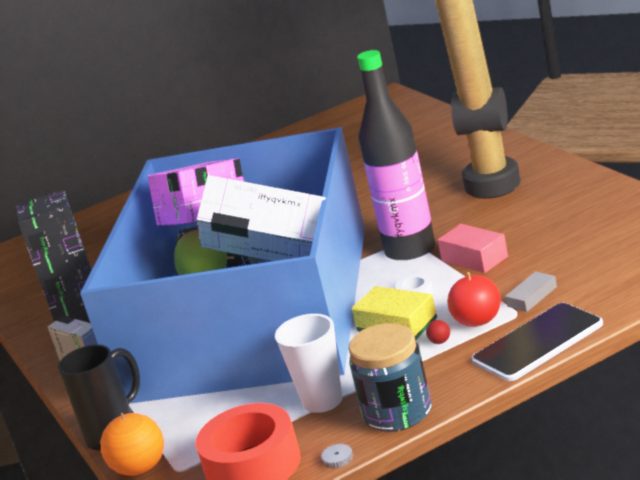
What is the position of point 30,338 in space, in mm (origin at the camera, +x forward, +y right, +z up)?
(1945, -425, -144)

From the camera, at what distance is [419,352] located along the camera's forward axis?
1523mm

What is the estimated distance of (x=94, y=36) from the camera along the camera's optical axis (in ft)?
7.37

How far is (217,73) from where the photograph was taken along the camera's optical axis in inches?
93.48

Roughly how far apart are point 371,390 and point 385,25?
45.32 inches

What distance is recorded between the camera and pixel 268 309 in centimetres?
163.1

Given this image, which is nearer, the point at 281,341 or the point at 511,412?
the point at 281,341

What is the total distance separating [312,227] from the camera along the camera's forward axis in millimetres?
1718

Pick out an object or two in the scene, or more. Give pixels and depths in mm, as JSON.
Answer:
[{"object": "block", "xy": [531, 291], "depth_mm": 1713}]

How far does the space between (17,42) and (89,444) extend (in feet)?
2.70

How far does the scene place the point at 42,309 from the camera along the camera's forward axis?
2021 millimetres

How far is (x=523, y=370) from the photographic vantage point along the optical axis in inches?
62.17

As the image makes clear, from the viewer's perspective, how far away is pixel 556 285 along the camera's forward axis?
1.74m

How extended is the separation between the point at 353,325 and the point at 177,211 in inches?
11.52

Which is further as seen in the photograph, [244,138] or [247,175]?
[244,138]

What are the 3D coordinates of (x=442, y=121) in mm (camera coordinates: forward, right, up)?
(2330, 215, 208)

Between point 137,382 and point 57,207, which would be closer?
point 137,382

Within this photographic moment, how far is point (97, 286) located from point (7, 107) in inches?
25.29
